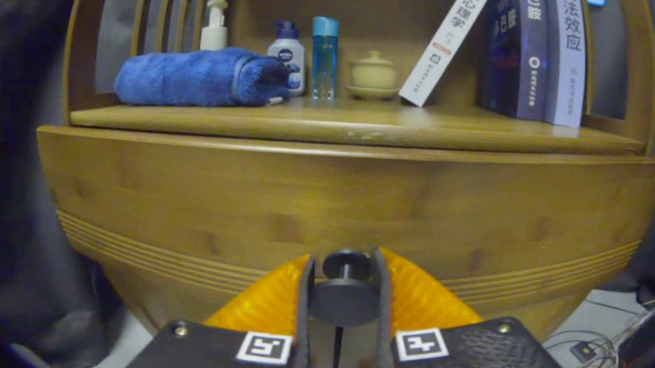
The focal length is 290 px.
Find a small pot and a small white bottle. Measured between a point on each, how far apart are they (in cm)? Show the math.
Small pot: at (373, 70), depth ≈ 40.7 cm
Small white bottle: at (286, 48), depth ≈ 43.4 cm
Offset across the image ≈ 14.4 cm
Depth offset = 43.4 - 40.7 = 2.7 cm
Distance = √(offset across the image² + depth offset²) = √(14.4² + 2.7²) = 14.7 cm
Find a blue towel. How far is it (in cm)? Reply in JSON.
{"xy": [226, 77], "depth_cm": 23.8}
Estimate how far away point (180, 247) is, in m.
0.169
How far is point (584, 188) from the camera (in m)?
0.152
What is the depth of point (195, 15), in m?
0.391
